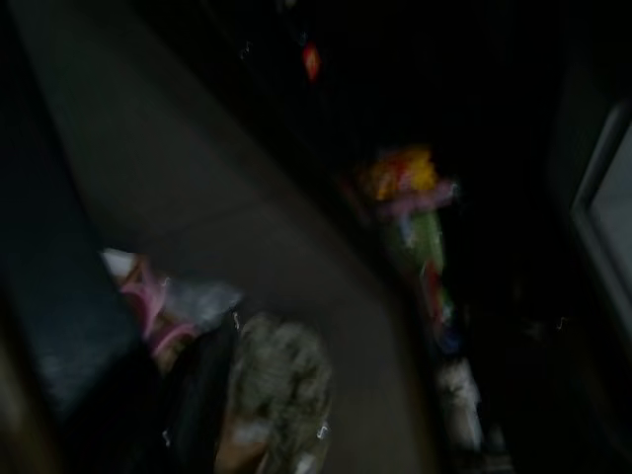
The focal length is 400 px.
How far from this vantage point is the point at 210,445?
83mm

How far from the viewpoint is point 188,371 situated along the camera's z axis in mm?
79

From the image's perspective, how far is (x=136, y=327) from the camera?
0.09 meters

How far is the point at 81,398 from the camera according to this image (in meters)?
0.07

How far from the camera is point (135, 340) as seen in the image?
0.262 feet

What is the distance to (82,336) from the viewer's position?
8.2 centimetres

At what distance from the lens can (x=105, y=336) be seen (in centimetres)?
7.8

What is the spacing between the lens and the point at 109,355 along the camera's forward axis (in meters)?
0.08

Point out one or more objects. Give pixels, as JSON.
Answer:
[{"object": "crumpled bag", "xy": [281, 391]}]
